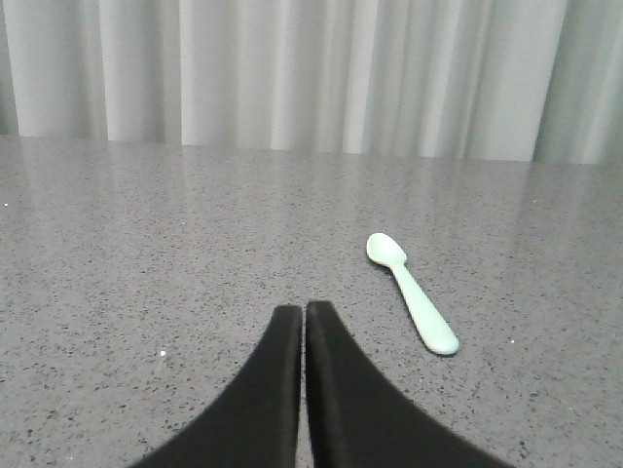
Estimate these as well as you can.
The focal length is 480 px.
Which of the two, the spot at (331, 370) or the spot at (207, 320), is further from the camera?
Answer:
spot at (207, 320)
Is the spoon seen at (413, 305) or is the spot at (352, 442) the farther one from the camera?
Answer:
spoon seen at (413, 305)
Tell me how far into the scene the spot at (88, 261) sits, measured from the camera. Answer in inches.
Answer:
15.5
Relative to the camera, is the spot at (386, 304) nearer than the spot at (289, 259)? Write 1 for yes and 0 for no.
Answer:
1
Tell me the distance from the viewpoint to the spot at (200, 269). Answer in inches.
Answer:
15.4
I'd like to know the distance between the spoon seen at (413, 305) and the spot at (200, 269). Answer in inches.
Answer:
6.7
